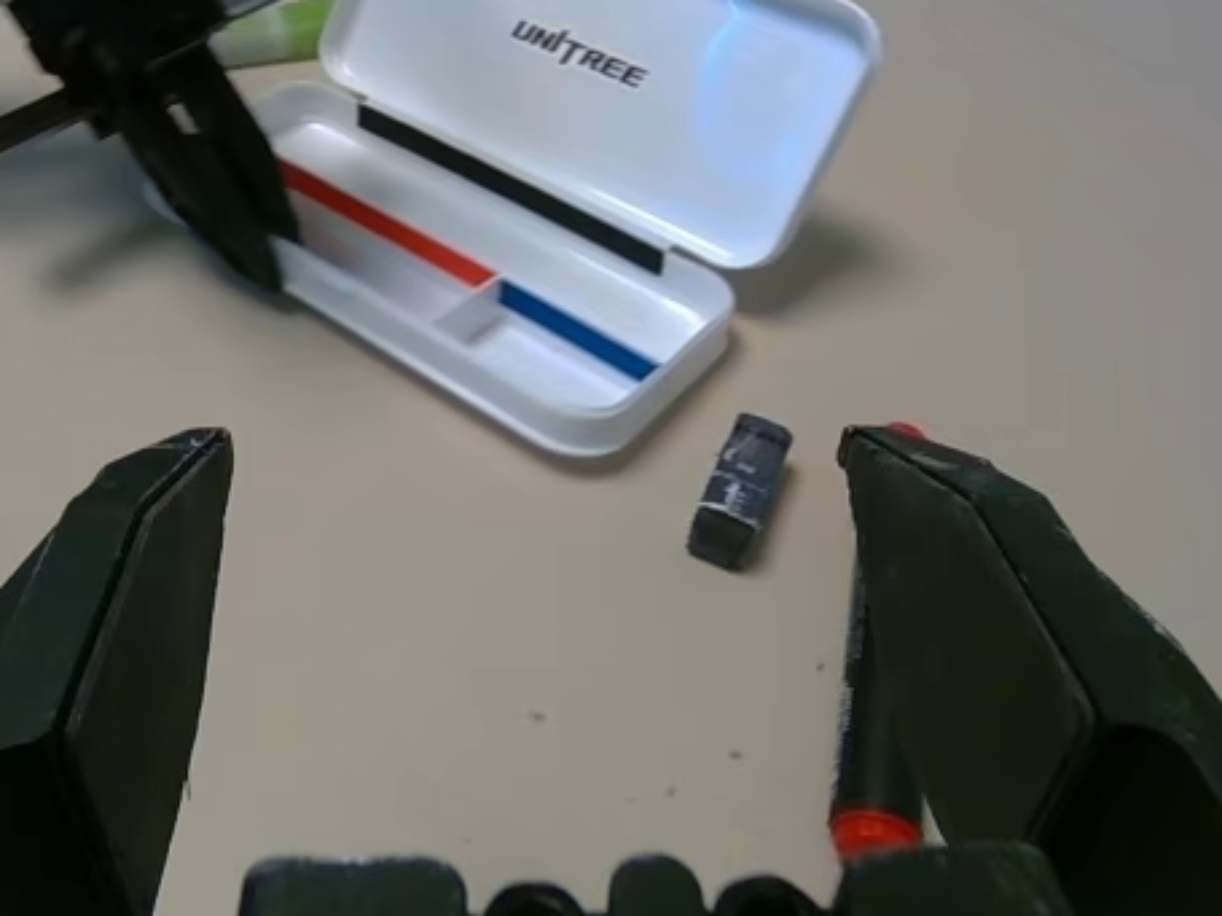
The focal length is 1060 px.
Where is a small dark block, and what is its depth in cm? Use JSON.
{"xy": [742, 490], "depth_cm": 26.9}
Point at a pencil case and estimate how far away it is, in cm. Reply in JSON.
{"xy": [538, 216], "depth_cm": 36.4}
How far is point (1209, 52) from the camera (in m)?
0.490
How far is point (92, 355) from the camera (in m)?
0.312
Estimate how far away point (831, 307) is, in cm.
34.5
